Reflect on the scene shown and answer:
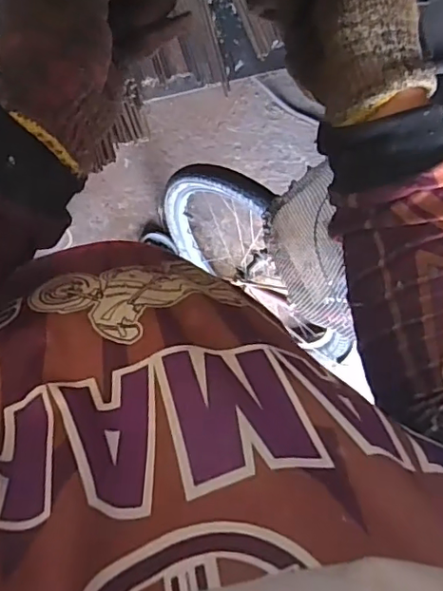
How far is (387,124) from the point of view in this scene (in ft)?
1.037

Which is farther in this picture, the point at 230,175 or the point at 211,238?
the point at 211,238

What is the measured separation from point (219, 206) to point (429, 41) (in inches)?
22.44

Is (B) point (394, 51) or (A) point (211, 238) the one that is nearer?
(B) point (394, 51)

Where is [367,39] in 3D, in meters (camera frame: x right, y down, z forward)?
(0.086, -0.150, 0.300)

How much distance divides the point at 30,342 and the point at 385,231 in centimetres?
21.4

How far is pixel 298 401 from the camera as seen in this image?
10.04 inches

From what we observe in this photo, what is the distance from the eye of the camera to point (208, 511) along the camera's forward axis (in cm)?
21.3

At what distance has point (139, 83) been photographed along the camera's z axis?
2.679 ft

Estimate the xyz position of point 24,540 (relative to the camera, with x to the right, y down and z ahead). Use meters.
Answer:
(-0.067, 0.080, 0.200)

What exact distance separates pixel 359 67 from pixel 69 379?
0.780 ft

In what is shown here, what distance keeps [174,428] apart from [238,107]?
1133 millimetres

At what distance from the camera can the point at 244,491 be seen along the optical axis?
0.217 meters

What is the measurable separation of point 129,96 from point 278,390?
2.227ft

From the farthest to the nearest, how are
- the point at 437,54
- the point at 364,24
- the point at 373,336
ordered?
the point at 437,54, the point at 373,336, the point at 364,24

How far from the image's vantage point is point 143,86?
824 millimetres

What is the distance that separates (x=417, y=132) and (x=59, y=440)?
0.251 m

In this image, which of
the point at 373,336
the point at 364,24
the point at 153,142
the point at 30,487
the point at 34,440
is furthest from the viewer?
the point at 153,142

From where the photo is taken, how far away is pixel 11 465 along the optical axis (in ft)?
0.794

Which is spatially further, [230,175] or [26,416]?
[230,175]

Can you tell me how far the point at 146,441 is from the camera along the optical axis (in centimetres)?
24.8

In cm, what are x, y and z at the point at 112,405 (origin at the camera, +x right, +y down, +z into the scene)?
(-5.1, 4.9, 26.6)

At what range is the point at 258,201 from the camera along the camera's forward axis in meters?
0.896
